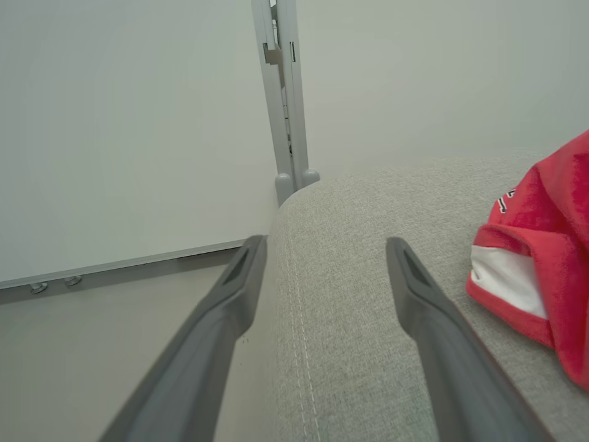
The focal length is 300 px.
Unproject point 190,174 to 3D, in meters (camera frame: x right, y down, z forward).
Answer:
(-0.228, -0.101, 0.676)

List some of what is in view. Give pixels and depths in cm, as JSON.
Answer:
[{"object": "seat", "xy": [339, 319], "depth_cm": 19.0}]

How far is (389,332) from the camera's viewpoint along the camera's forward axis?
0.549 feet

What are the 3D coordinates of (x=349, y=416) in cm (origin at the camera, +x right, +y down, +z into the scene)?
(2.7, 9.5, 14.3)

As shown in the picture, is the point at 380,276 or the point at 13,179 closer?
the point at 380,276

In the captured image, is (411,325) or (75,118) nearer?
(411,325)

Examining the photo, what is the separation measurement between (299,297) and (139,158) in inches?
22.13

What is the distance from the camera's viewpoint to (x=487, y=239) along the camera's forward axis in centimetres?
15.7

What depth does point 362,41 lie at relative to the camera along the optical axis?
0.588m

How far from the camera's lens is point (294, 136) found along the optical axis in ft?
2.183

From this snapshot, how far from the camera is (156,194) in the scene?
2.254 feet

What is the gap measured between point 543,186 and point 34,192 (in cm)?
84.2

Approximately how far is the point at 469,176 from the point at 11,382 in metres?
0.849

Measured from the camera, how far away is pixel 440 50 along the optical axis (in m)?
0.610

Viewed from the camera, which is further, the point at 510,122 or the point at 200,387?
the point at 510,122

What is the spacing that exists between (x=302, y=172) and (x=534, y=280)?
592mm

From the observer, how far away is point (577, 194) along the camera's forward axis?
0.454 feet

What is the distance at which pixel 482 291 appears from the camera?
150 mm
